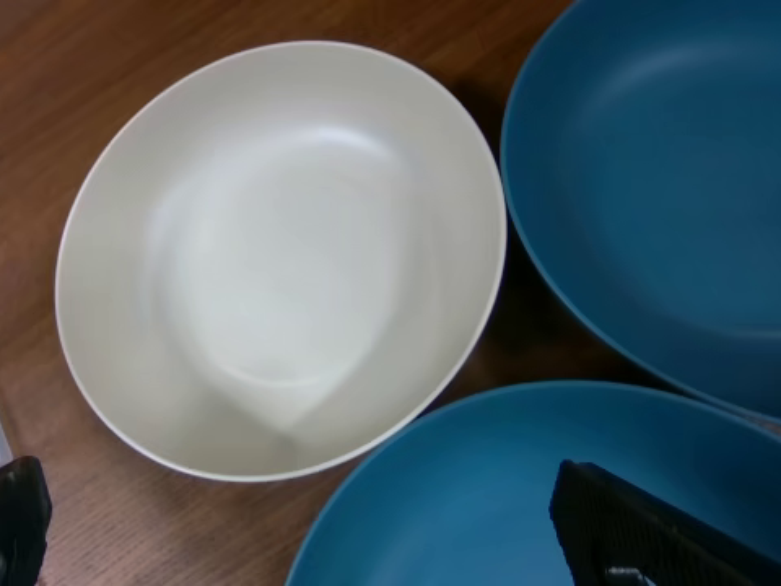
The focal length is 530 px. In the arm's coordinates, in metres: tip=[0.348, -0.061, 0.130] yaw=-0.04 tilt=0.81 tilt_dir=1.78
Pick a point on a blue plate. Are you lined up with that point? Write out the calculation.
Blue plate: at (433, 518)
Spot straight below the gripper: (385, 485)
Gap right in the picture ≈ 0.016 m
Gap up in the picture ≈ -0.012 m
Picture right, in the arm's axes = (cos(yaw), sin(yaw)) = (cos(-0.04), sin(-0.04)) = (0.999, -0.040)
Picture up, in the arm's axes = (-sin(yaw), cos(yaw)) = (0.040, 0.999)
Move = gap right × picture right + gap up × picture up = 0.016 × (0.999, -0.040) + (-0.012) × (0.040, 0.999) = (0.016, -0.013) m
Goal = tip + move = (0.348, -0.061) + (0.016, -0.013) = (0.364, -0.074) m
Length of the move = √(0.016² + (-0.013)²) = 0.021 m
Lined up (within 0.02 m)? 0.021 ≥ 0.02, so no
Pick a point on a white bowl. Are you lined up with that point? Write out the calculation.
White bowl: at (283, 238)
Spot straight below the gripper: (385, 485)
Gap right in the picture ≈ -0.054 m
Gap up in the picture ≈ 0.121 m
Picture right, in the arm's axes = (cos(yaw), sin(yaw)) = (cos(-0.04), sin(-0.04)) = (0.999, -0.040)
Picture up, in the arm's axes = (-sin(yaw), cos(yaw)) = (0.040, 0.999)
Move = gap right × picture right + gap up × picture up = -0.054 × (0.999, -0.040) + 0.121 × (0.040, 0.999) = (-0.049, 0.123) m
Goal = tip + move = (0.348, -0.061) + (-0.049, 0.123) = (0.299, 0.062) m
Length of the move = √((-0.049)² + 0.123²) = 0.132 m
Lined up (within 0.02 m)? 0.132 ≥ 0.02, so no
